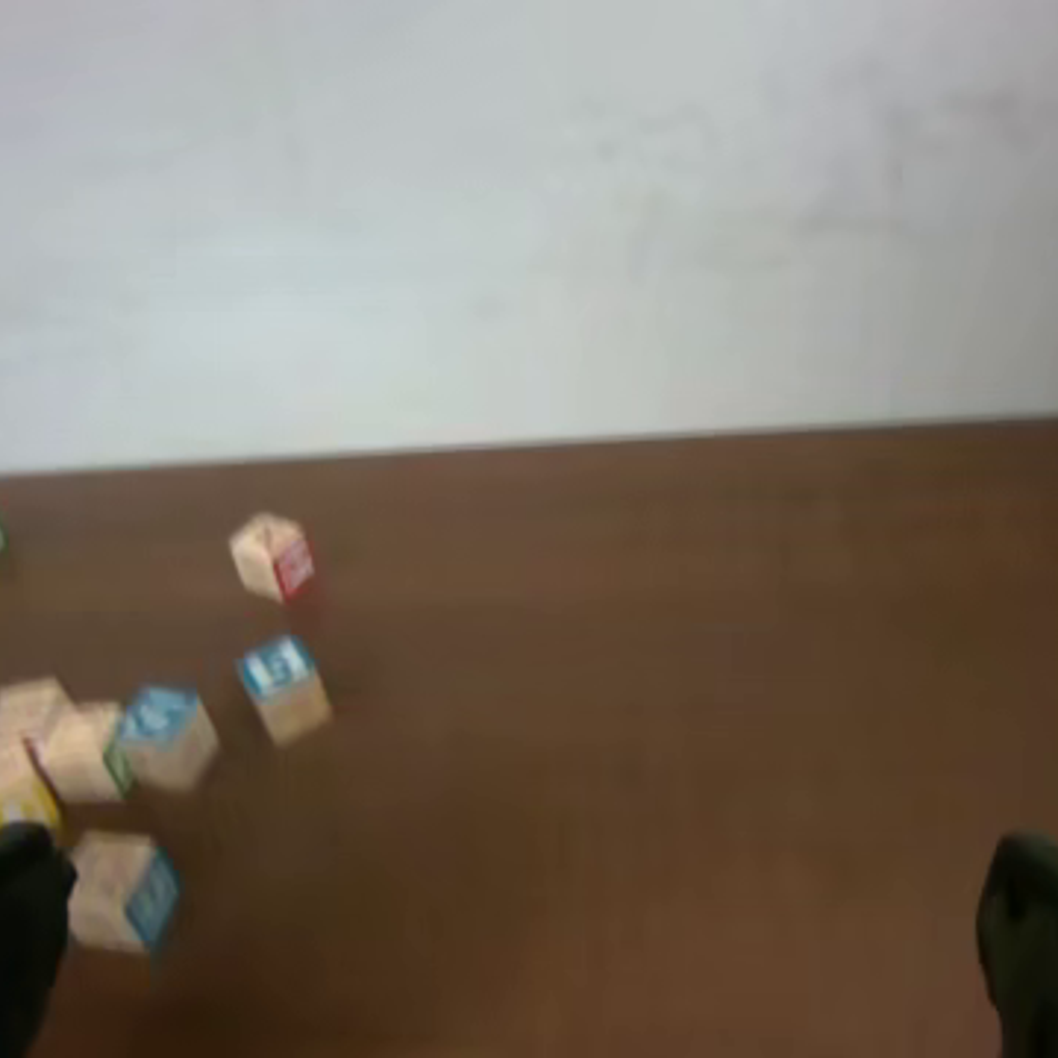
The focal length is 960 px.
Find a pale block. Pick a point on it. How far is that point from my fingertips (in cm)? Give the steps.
Where the fingertips would meet: at (515, 876), depth ≈ 9.5 cm
Pale block: at (168, 739), depth ≈ 41.9 cm
Ahead = object depth - fingertip depth = 41.9 - 9.5 = 32.4 cm
Right of the fingertips ≈ -15.4 cm
Down from the fingertips ≈ 5.9 cm
Straight-line distance = √(ahead² + right² + down²) = √(32.4² + (-15.4)² + 5.9²) = 36.4 cm
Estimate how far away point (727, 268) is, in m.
0.55
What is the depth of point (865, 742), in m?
0.41
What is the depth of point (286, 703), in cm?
44.3
